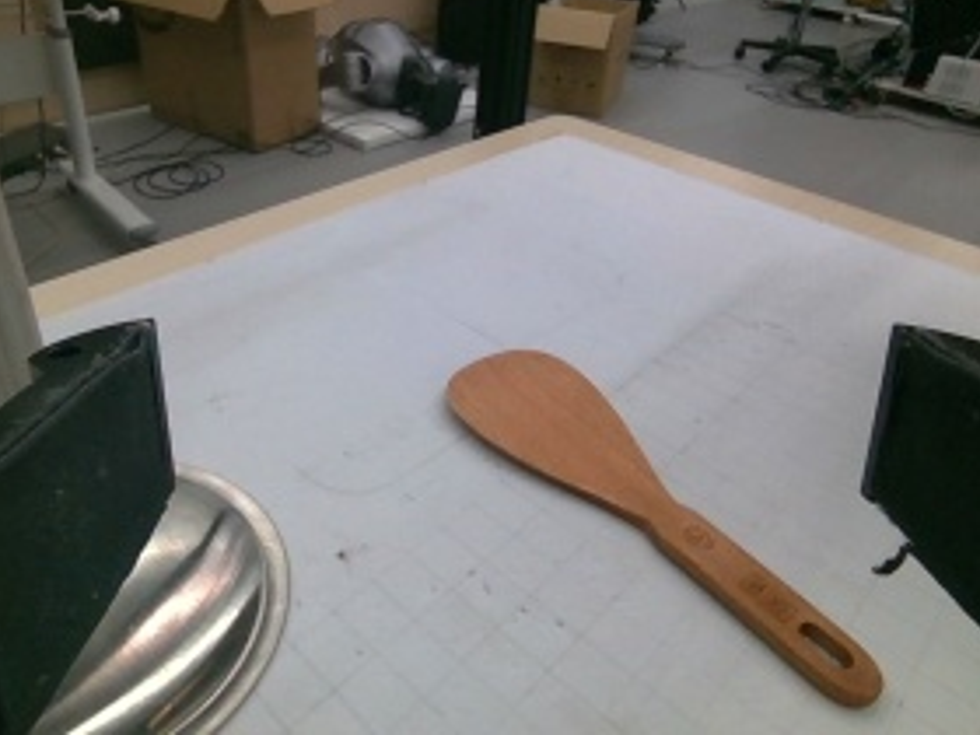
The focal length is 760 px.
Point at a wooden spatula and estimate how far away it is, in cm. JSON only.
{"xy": [526, 400], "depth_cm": 38.4}
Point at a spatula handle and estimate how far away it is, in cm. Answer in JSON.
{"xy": [803, 638], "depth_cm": 27.6}
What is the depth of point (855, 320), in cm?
48.5
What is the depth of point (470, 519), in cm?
32.4
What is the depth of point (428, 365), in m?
0.416
